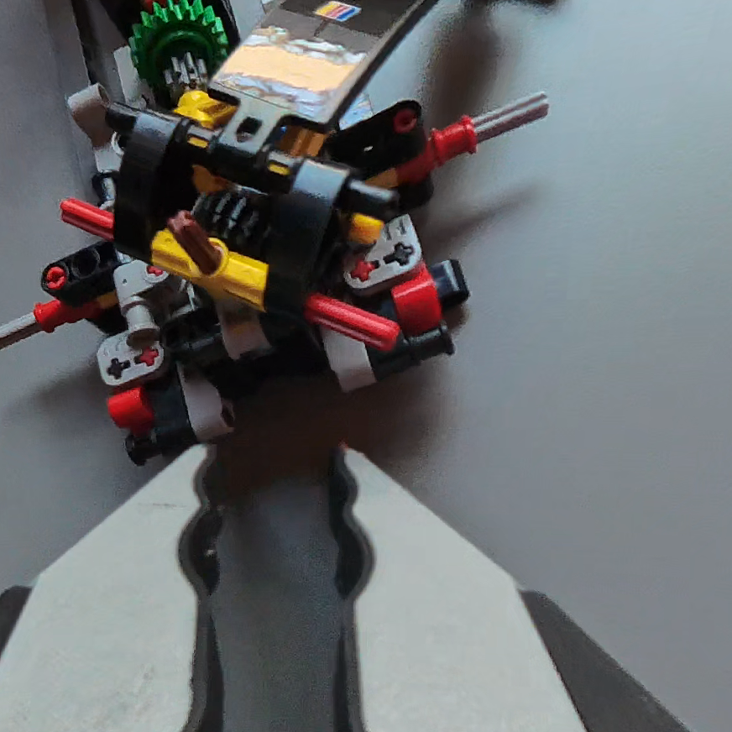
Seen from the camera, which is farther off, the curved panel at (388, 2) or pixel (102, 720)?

The curved panel at (388, 2) is further.

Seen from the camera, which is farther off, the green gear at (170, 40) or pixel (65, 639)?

The green gear at (170, 40) is further.

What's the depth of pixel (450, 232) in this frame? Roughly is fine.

It's about 17 cm away.

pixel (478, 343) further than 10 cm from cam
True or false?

true

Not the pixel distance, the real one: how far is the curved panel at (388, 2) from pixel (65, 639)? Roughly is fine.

About 12 cm.

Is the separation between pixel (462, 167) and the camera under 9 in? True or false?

true

